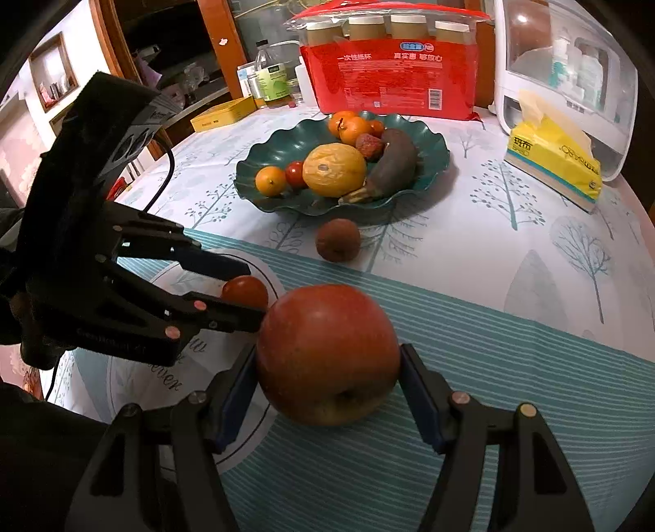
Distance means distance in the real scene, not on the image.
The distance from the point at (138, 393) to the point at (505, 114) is 56.5 centimeters.
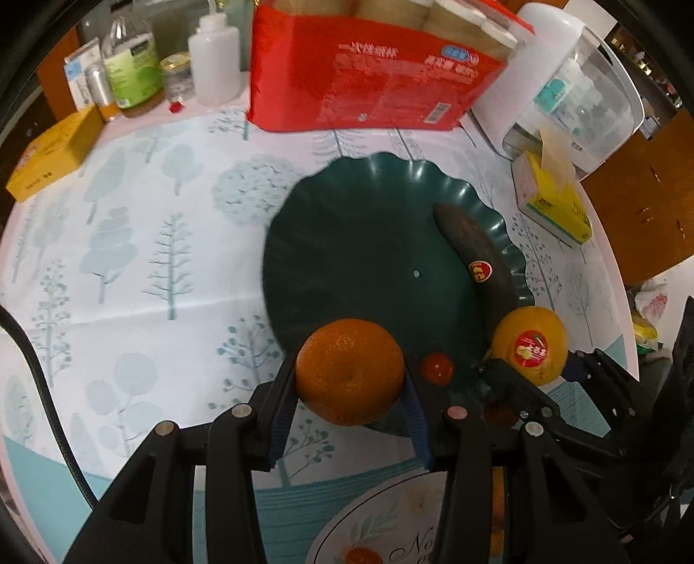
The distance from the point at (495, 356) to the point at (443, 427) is 8.9 centimeters.
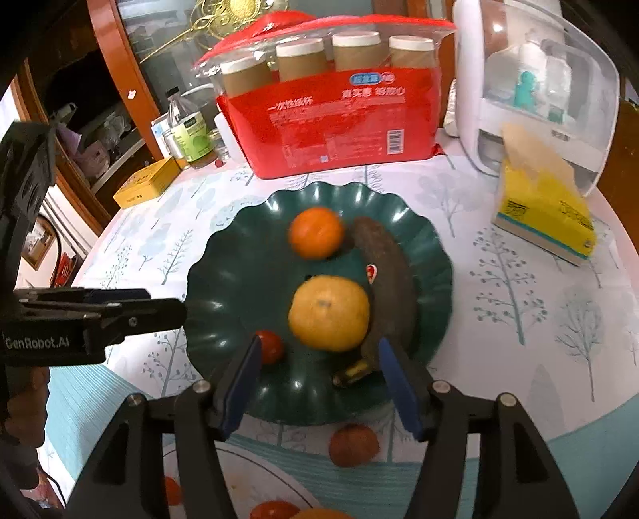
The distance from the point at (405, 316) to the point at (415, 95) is 25.5 centimeters.
